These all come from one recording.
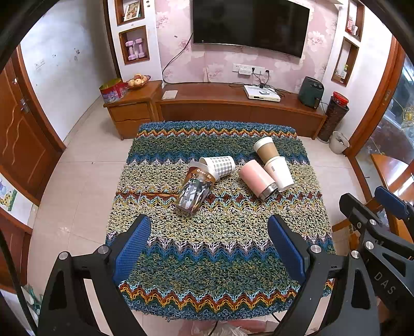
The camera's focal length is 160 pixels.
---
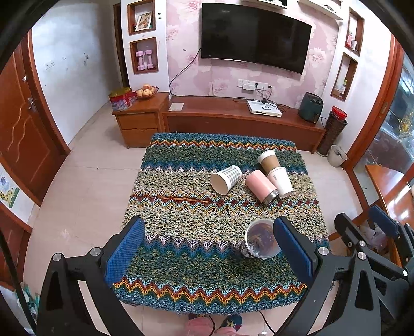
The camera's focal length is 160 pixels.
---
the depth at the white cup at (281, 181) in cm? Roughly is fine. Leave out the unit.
46
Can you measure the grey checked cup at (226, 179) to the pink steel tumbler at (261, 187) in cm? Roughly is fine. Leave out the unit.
11
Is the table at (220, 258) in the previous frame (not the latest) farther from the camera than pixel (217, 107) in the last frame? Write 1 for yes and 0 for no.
0
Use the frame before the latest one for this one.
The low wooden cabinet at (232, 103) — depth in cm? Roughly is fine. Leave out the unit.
128
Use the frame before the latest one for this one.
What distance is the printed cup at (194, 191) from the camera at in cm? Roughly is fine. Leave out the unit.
37
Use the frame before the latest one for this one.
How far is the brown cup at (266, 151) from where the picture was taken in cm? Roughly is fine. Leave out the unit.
46
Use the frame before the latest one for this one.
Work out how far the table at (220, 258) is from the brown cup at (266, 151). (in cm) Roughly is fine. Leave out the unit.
33
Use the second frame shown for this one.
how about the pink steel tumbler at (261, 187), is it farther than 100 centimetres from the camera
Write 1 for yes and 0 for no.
0
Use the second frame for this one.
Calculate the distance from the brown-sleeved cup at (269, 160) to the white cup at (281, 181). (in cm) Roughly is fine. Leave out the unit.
9
